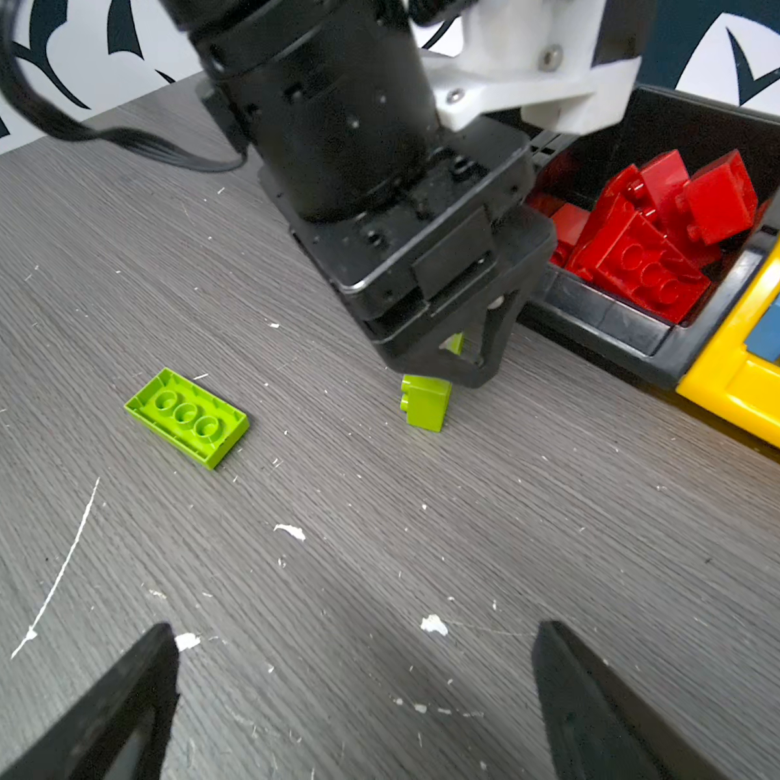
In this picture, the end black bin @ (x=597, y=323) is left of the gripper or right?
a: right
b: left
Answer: a
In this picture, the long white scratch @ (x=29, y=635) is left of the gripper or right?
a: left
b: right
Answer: a
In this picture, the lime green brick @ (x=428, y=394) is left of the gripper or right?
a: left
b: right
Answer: b
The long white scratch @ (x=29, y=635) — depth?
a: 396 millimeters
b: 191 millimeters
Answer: b
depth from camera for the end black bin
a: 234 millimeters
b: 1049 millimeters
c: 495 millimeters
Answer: a
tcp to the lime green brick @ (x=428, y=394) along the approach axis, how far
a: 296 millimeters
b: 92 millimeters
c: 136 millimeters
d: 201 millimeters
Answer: c
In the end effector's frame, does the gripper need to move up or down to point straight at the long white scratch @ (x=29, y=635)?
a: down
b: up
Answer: a
